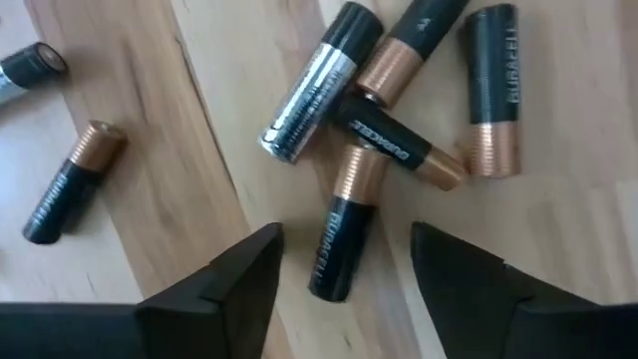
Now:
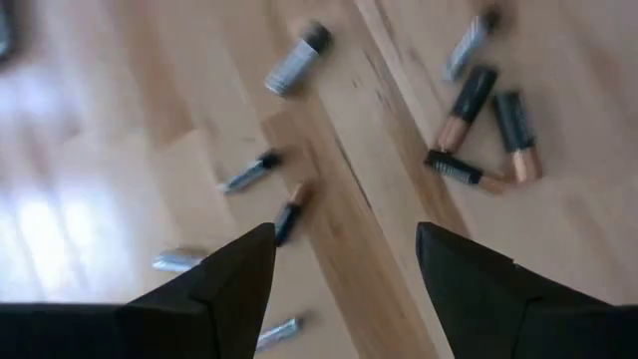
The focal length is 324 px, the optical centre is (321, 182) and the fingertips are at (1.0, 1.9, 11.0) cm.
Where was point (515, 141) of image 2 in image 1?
[490, 102]
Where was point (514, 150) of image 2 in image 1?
[484, 120]
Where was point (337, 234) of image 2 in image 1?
[169, 223]
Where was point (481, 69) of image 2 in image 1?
out of view
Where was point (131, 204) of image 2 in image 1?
out of view
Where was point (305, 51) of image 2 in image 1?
out of view
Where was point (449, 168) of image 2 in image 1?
[375, 132]
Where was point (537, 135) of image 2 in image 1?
[522, 99]
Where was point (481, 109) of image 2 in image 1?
[446, 35]
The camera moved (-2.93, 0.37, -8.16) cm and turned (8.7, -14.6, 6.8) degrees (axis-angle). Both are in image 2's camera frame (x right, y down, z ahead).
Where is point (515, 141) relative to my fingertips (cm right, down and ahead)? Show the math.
Same point in image 1: (490, 102)
Lens distortion: small
With the camera's turn undone = (490, 102) rotated by (-8.7, 14.6, -6.8) degrees = (595, 115)
Disparity in x = 595 - 515 = 80 px
Pixels from centre = 595 - 321 = 274 px
Depth = (focal length * move right - pixels from centre * move ahead) / disparity = (324 * (-2.93) - 274 * (-8.16)) / 80 = (-949.32 - (-2235.84)) / 80 = 1286.52 / 80 = 16.1 cm
Right of the camera ≈ 9.8 cm
Down from the camera ≈ -2.1 cm
Offset = (right, down, depth) - fingertips = (9.8, -2.1, 16.1) - (1.0, 1.9, 11.0) = (8.8, -4.0, 5.1) cm
Between the fingers? no
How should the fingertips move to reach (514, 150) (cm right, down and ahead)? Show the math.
Same point in image 1: (484, 120)
Lens distortion: small
With the camera's turn undone = (484, 120) rotated by (-8.7, 14.6, -6.8) degrees = (592, 136)
Disparity in x = 592 - 514 = 78 px
Pixels from centre = 592 - 321 = 271 px
Depth = (focal length * move right - pixels from centre * move ahead) / disparity = (324 * (-2.93) - 271 * (-8.16)) / 78 = (-949.32 - (-2211.36)) / 78 = 1262.04 / 78 = 16.2 cm
Right of the camera ≈ 9.8 cm
Down from the camera ≈ -1.6 cm
Offset = (right, down, depth) - fingertips = (9.8, -1.6, 16.2) - (1.0, 1.9, 11.0) = (8.8, -3.5, 5.2) cm
Between the fingers? no
